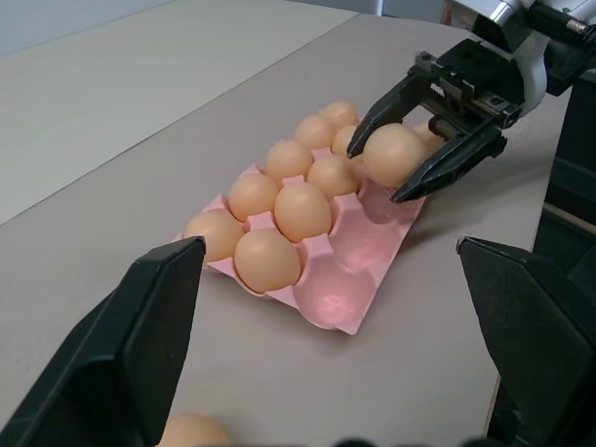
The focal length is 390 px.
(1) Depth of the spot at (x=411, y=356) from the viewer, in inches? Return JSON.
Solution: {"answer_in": 8.6}
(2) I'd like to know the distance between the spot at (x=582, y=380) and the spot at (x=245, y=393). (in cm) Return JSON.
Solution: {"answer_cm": 17.3}
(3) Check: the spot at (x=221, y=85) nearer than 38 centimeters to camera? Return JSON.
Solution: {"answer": false}
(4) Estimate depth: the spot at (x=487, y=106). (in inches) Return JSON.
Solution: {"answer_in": 9.6}
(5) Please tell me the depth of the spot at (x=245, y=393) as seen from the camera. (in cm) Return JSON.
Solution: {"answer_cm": 20.3}
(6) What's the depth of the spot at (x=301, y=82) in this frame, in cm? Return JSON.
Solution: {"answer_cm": 49.7}
